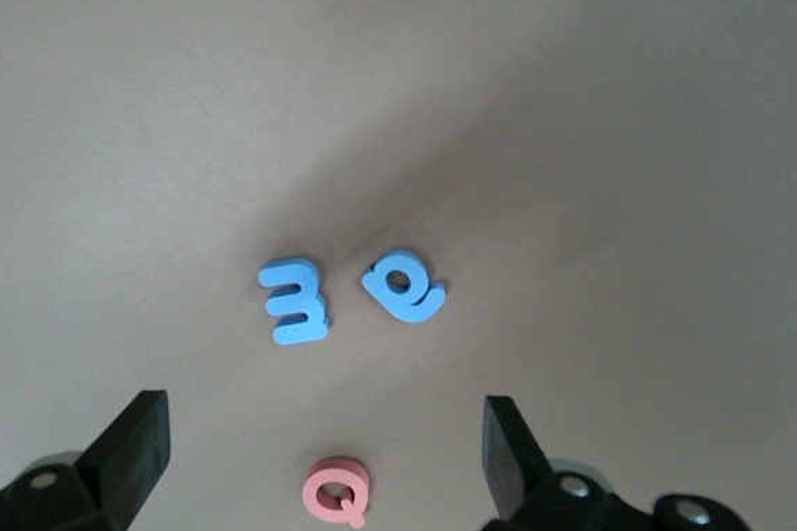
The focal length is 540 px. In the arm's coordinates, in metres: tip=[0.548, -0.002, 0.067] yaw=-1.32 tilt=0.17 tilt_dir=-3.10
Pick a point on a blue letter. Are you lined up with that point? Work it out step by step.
Blue letter: at (298, 302)
Spot straight below the gripper: (342, 317)
Gap right in the picture ≈ -0.018 m
Gap up in the picture ≈ 0.010 m
Picture right, in the arm's axes = (cos(yaw), sin(yaw)) = (cos(-1.32), sin(-1.32)) = (0.248, -0.969)
Picture up, in the arm's axes = (-sin(yaw), cos(yaw)) = (0.969, 0.248)
Move = gap right × picture right + gap up × picture up = -0.018 × (0.248, -0.969) + 0.010 × (0.969, 0.248) = (0.005, 0.020) m
Goal = tip + move = (0.548, -0.002) + (0.005, 0.020) = (0.553, 0.018) m
Distance to move = √(0.005² + 0.020²) = 0.021 m
Lined up (within 0.02 m)? 0.021 ≥ 0.02, so no
